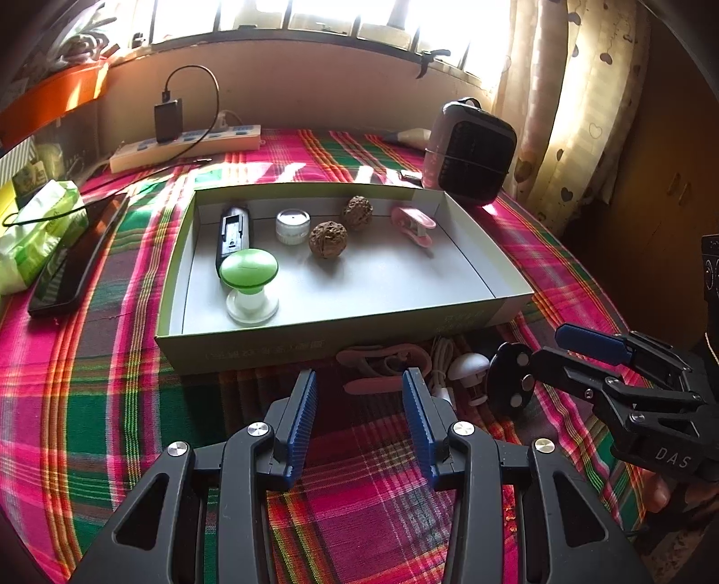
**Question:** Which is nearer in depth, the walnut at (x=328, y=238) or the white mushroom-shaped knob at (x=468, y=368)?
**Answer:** The white mushroom-shaped knob.

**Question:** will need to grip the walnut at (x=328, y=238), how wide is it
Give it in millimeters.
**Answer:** The walnut at (x=328, y=238): about 27 mm.

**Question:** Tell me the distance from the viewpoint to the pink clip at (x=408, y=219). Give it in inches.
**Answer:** 9.5 in from the camera.

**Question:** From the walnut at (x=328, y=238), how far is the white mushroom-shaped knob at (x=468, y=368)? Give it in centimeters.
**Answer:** They're about 12.5 cm apart.

